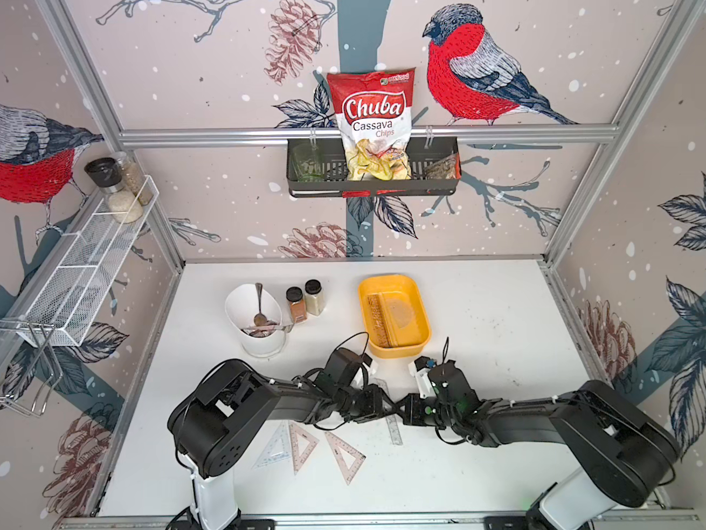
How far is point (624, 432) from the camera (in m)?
0.49
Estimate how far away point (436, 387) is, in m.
0.75
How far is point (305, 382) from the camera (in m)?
0.73
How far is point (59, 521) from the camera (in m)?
0.77
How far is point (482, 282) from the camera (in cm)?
117.1
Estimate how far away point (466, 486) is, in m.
0.82
